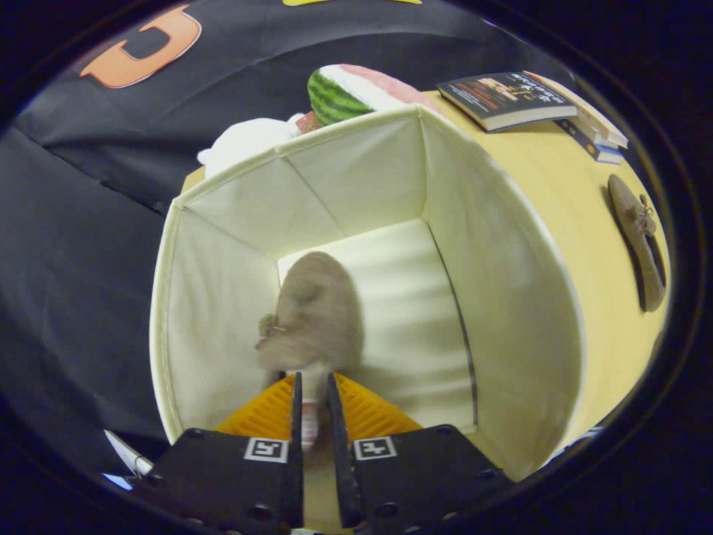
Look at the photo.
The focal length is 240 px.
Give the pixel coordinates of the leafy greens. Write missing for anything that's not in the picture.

missing

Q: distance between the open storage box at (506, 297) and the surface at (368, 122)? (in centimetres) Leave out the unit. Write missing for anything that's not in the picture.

13.1

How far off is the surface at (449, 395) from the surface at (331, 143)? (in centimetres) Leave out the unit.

24.4

